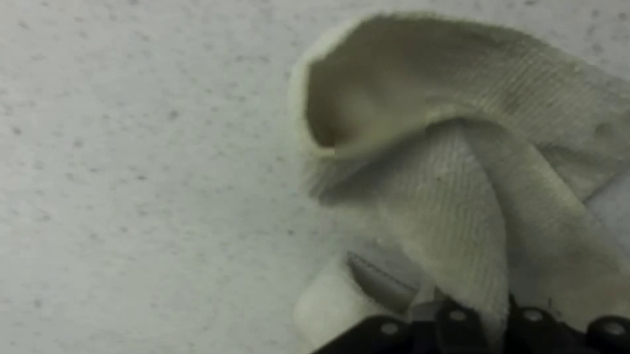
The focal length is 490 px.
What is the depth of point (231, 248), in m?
0.183
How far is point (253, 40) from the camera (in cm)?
14.5
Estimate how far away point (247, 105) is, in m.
0.155
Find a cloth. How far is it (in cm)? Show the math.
Position in the image: (468, 130)
Endpoints: (446, 294), (503, 27)
Apparent size = √((503 − 446)² + (294 − 27)²) = 273 px
Real size ≈ 7.8 cm
Depth = focal length × real size ÷ apparent size = 490 × 7.8 ÷ 273 = 14.0 cm
